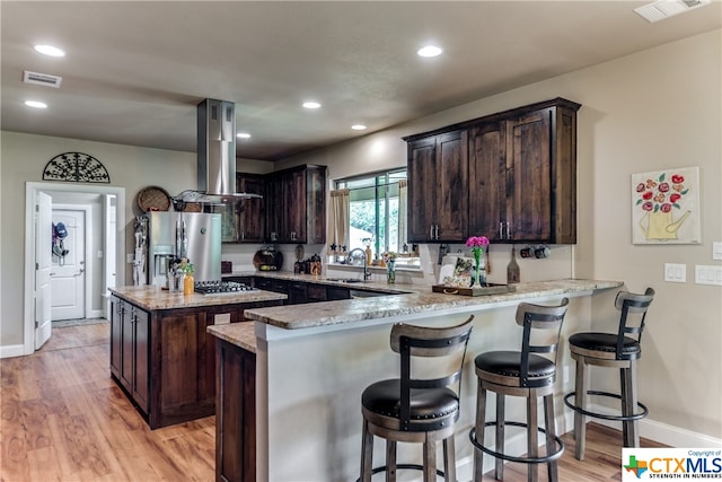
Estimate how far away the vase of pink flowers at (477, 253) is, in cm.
277.7
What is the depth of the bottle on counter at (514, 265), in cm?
393.8
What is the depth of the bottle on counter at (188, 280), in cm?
390.4
